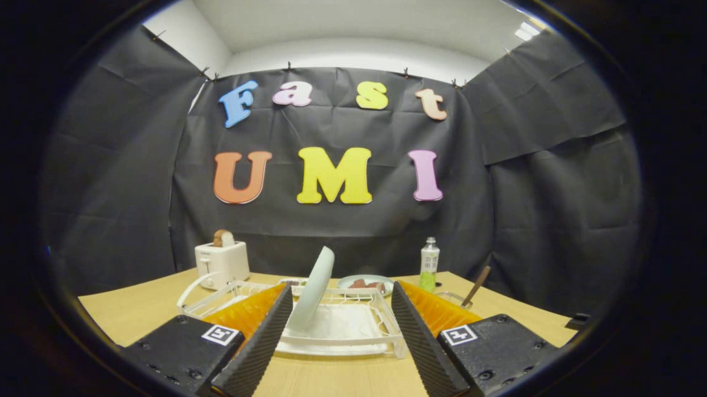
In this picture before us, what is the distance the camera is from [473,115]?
1084 mm

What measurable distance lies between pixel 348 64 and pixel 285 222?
1233 mm

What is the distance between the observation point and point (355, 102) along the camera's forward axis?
41.51 inches

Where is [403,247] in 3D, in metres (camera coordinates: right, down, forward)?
(0.244, 0.268, 0.935)

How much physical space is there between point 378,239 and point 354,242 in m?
0.11

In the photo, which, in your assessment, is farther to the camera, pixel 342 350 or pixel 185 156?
pixel 185 156

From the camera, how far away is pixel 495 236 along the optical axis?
93.4cm

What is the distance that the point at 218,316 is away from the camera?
0.07 metres

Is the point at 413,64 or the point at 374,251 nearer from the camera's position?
the point at 374,251

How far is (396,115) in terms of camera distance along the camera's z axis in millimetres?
1084

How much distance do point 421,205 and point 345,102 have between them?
2.539 ft

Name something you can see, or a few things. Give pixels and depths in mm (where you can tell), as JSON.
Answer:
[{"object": "brown handle", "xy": [476, 286], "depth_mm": 291}, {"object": "pale round plate", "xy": [316, 288]}, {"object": "small grey dish", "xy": [367, 279], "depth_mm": 719}, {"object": "white wire dish rack", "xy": [345, 325]}, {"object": "white toaster", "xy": [222, 262], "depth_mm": 494}]

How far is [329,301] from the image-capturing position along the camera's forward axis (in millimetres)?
503

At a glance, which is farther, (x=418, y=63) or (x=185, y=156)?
(x=418, y=63)

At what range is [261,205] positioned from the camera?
88.0 cm

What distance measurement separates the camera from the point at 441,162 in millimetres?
1034

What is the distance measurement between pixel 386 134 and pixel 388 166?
0.724 ft

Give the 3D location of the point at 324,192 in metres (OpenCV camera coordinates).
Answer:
(-0.134, -0.032, 0.946)
